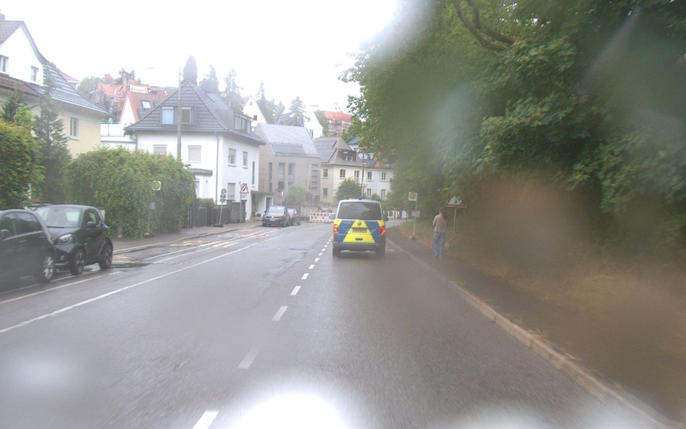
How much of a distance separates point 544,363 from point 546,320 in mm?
2168

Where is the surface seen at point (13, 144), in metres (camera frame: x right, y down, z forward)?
(-9.14, -1.86, 19.55)

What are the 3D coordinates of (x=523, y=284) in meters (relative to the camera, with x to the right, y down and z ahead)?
(3.74, 1.38, 14.35)

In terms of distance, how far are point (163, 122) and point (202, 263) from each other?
1696 inches

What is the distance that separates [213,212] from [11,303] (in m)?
39.2

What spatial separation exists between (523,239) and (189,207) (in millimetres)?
26660

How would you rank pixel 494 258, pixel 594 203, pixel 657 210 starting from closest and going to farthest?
pixel 657 210
pixel 594 203
pixel 494 258

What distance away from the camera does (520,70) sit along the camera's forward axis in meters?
14.3

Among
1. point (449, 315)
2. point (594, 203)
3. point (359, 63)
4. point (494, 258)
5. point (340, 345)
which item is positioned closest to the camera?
point (340, 345)

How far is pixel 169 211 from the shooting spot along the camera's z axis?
3702cm

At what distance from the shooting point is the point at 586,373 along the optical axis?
634 centimetres

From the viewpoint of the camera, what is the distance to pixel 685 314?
9871mm

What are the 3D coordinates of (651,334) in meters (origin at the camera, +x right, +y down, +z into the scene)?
(3.69, 1.37, 8.26)

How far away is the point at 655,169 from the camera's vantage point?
36.1 ft

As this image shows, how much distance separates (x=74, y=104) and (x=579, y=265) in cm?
3801

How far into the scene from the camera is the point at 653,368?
21.3 feet

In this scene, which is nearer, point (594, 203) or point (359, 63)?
point (594, 203)

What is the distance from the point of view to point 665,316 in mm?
8520

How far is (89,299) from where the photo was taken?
12.1m

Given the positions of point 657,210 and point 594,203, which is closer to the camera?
point 657,210

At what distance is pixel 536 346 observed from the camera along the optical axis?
8072 mm

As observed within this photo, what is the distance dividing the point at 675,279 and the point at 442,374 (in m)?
6.21
